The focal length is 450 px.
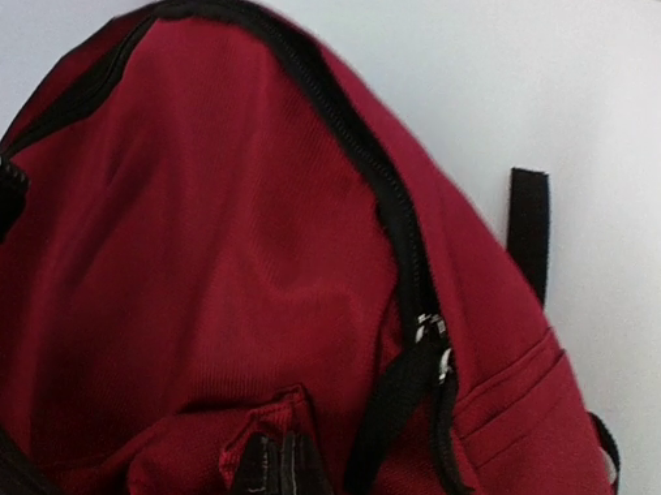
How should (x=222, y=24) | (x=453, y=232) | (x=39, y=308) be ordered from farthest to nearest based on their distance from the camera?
(x=39, y=308)
(x=222, y=24)
(x=453, y=232)

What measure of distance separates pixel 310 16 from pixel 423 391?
1.274ft

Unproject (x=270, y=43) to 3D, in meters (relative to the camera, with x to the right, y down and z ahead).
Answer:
(-0.018, -0.062, 0.126)

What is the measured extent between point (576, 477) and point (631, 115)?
258 mm

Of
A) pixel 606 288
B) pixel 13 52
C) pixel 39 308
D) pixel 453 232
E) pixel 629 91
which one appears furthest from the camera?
pixel 13 52

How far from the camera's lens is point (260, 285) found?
0.121m

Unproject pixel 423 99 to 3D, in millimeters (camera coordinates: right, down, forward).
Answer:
(69, -108, 314)

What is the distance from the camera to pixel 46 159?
0.169 meters

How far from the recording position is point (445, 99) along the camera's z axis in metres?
0.308

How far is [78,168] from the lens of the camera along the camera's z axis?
0.549 ft

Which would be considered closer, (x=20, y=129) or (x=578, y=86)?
(x=20, y=129)

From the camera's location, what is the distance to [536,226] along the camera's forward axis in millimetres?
251

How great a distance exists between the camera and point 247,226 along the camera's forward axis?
0.403 ft

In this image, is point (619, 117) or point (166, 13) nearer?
point (166, 13)

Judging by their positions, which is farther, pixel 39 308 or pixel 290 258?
pixel 39 308

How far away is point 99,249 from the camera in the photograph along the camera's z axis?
0.532ft

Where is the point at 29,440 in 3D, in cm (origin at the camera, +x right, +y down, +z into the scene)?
(-12.9, 8.7, 15.3)

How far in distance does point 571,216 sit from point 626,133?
78 mm

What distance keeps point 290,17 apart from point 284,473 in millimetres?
423

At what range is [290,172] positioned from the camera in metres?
0.122

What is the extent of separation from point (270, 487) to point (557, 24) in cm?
37.3

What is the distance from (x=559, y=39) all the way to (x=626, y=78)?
62mm

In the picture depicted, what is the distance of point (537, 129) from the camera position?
275mm
